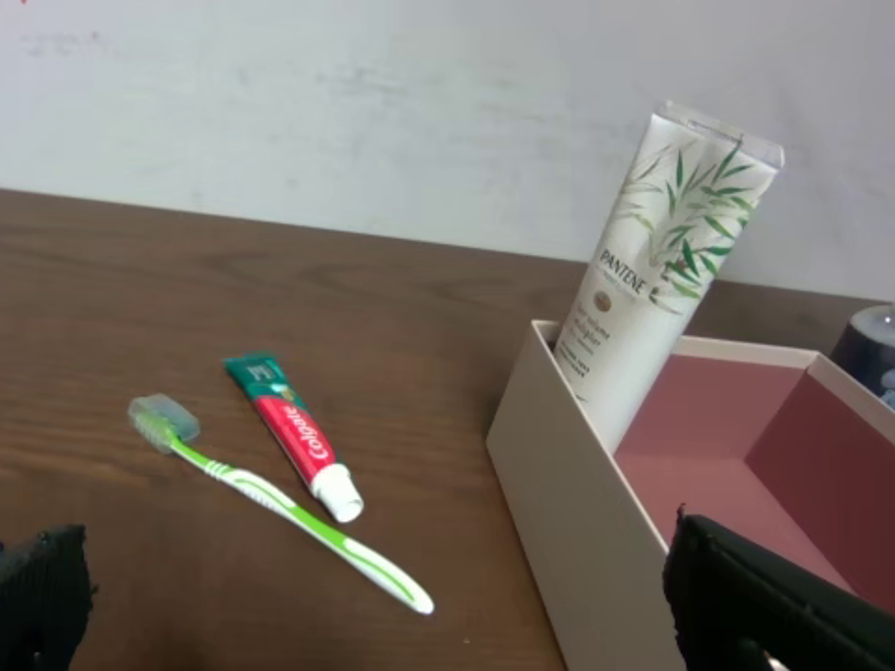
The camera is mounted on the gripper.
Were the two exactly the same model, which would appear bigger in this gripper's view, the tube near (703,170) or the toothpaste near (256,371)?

the tube

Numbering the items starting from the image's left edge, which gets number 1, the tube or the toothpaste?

the toothpaste

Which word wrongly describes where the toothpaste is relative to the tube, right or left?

right

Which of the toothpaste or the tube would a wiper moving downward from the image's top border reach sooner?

the tube

